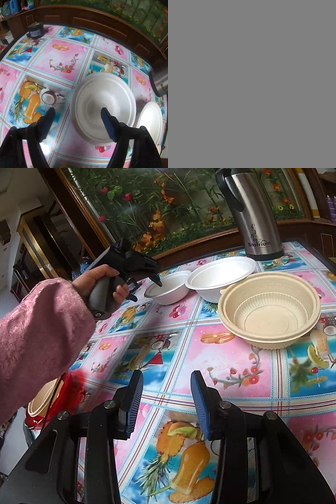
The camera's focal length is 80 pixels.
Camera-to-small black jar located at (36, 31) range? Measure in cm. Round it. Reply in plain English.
I'd estimate 19 cm.
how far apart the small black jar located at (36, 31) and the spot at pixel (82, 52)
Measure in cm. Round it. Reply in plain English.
Estimated: 18 cm.
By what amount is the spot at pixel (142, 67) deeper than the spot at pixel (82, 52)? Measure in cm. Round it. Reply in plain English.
About 5 cm.
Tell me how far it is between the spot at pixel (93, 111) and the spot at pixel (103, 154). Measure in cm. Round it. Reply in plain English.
Roughly 11 cm in a straight line.
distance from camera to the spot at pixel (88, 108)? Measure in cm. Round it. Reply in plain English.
That's 15 cm.
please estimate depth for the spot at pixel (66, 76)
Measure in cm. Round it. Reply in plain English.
Roughly 18 cm.
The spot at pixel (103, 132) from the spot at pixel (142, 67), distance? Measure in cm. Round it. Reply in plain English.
My estimate is 30 cm.
